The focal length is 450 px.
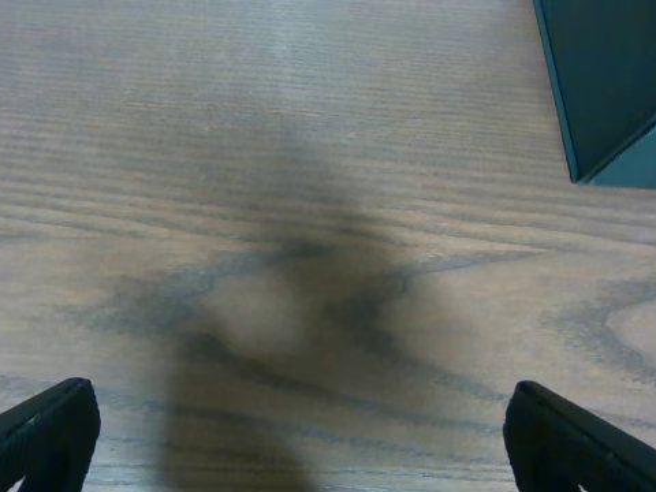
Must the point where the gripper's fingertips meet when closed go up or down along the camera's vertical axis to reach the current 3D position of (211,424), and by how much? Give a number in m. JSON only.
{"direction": "down", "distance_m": 0.040}

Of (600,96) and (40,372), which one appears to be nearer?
(40,372)

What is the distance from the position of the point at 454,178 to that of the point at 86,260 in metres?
0.188

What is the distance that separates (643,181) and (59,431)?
27.3cm

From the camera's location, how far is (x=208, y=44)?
0.845ft

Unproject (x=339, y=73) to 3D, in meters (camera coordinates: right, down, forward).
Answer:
(0.006, -0.100, 0.259)

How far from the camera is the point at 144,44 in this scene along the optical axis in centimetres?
25.3

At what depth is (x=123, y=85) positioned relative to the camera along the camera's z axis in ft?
0.788

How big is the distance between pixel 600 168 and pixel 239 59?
0.661 ft

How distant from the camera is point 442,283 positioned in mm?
214

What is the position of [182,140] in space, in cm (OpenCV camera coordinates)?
(-7.7, -5.6, 23.0)

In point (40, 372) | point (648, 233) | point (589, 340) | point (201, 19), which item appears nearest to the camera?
point (40, 372)

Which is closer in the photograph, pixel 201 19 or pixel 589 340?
pixel 589 340

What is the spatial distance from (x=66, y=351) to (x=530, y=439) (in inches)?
7.11

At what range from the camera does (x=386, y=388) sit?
193 millimetres

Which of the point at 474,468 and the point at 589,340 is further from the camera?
the point at 589,340

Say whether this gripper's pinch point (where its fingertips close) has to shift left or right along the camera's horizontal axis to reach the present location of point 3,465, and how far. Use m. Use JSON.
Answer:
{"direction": "left", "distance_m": 0.043}

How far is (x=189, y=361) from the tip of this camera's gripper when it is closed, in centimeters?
10.8

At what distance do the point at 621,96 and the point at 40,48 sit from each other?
30.8 centimetres

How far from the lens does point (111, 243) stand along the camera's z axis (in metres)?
0.204

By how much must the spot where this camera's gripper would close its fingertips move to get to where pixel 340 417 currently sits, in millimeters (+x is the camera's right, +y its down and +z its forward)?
(13, 38, 92)

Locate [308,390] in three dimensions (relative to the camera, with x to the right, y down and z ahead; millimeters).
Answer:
(-9, 62, 189)

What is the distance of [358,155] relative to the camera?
238mm

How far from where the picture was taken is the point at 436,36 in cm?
27.7

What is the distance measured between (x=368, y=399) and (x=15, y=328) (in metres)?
0.157

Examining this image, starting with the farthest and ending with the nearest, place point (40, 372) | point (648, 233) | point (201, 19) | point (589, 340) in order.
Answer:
point (201, 19), point (648, 233), point (589, 340), point (40, 372)

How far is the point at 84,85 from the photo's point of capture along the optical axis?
0.780 ft
